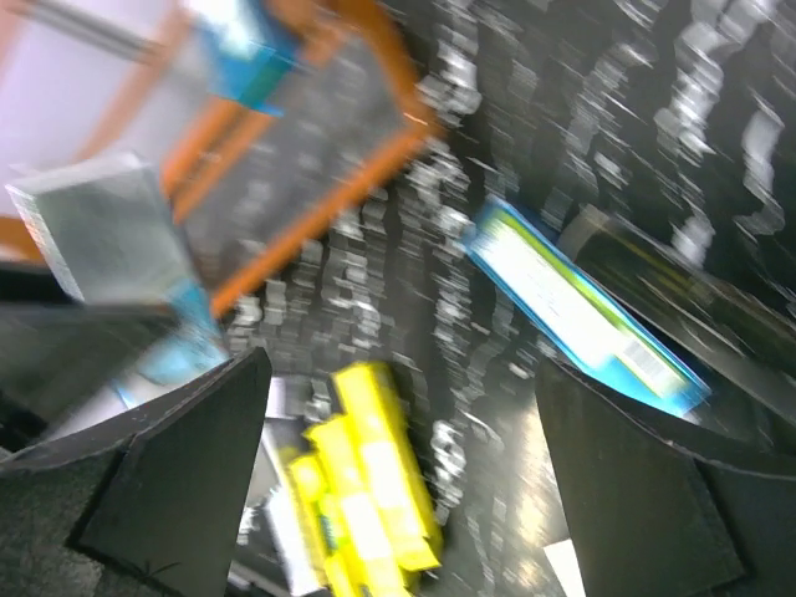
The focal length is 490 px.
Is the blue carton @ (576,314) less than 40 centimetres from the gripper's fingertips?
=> Yes.
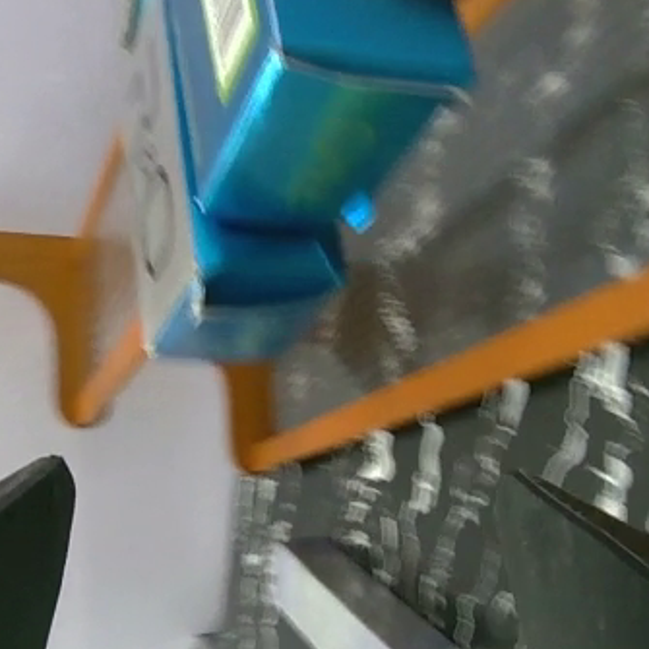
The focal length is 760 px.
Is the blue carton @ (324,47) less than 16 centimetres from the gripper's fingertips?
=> Yes.
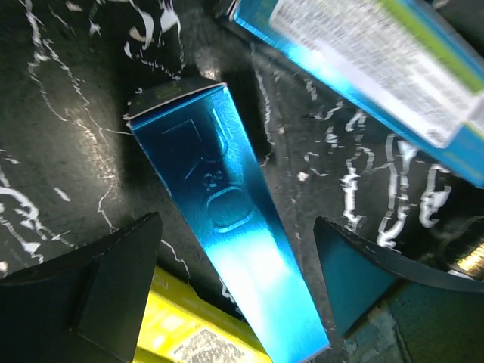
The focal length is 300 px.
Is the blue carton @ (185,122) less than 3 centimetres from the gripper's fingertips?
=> No.
